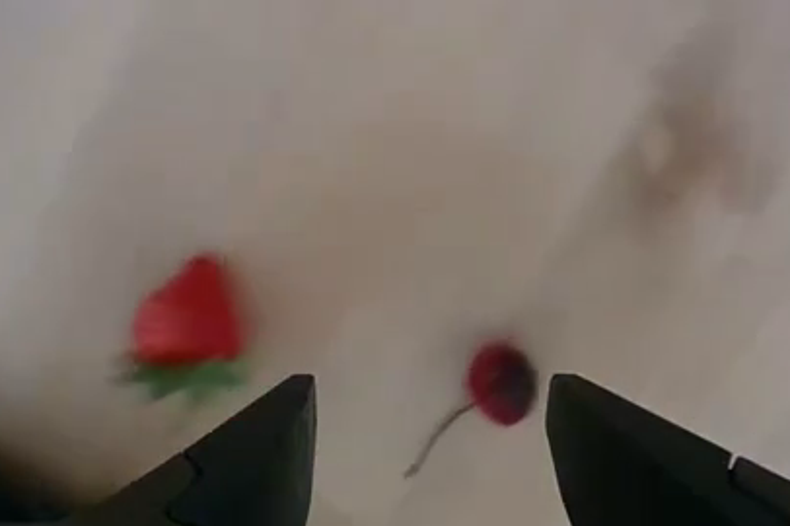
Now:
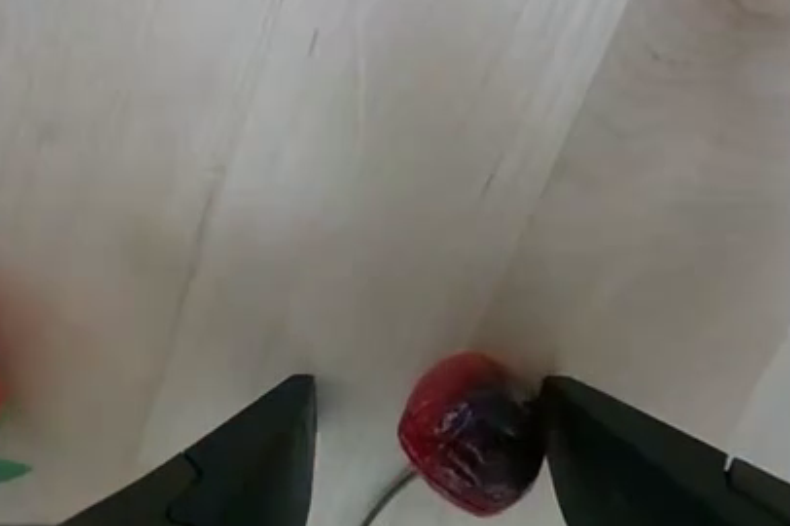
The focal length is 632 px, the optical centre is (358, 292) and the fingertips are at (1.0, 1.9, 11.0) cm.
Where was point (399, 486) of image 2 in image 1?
[459, 416]
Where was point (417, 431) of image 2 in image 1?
[476, 383]
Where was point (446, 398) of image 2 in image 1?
[490, 366]
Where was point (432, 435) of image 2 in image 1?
[483, 385]
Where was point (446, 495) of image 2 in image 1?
[487, 418]
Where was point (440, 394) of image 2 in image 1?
[487, 365]
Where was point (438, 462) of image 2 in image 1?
[485, 400]
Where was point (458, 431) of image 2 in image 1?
[496, 381]
